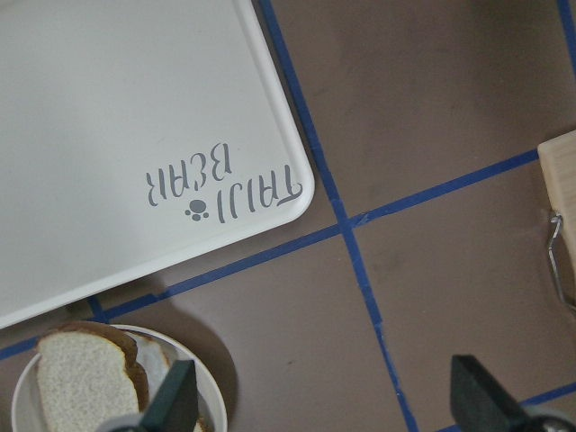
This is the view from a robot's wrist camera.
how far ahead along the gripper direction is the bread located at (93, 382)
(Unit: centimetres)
18.6 centimetres
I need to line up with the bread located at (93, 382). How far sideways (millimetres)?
left 181 millimetres
